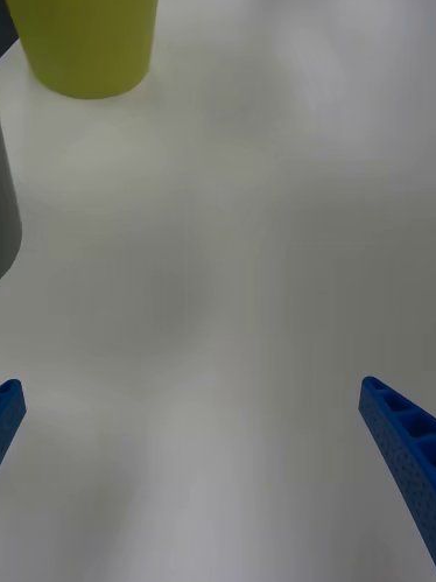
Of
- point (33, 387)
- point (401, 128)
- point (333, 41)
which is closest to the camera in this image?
point (33, 387)

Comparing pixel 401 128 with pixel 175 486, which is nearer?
pixel 175 486

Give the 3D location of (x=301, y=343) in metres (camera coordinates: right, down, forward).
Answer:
(0.078, 0.049, 0.440)

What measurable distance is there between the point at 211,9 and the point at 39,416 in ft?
2.041

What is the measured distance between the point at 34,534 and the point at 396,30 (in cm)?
81.1

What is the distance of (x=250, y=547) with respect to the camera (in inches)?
14.15

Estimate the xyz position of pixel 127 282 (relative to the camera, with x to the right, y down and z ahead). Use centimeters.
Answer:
(-8.8, -0.8, 44.3)

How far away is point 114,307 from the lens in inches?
16.93

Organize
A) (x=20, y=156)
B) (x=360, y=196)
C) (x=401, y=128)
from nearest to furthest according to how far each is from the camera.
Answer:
(x=20, y=156)
(x=360, y=196)
(x=401, y=128)

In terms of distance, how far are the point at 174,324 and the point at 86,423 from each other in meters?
0.115

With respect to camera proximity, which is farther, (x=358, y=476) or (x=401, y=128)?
(x=401, y=128)

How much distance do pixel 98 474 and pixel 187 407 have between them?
88mm

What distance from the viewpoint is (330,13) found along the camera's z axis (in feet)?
2.311

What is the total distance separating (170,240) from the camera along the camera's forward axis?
47.1 centimetres

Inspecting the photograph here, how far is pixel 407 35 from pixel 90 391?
0.706 metres

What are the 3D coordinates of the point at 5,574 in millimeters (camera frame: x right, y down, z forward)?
(-152, 202, 330)

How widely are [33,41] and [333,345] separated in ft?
1.503

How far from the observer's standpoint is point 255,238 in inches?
19.21

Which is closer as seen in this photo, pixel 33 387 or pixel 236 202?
pixel 33 387

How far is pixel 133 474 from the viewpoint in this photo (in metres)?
0.370

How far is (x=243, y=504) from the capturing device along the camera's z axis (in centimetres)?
37.2

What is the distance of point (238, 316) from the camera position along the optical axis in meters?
0.444

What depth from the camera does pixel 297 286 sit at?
1.535ft
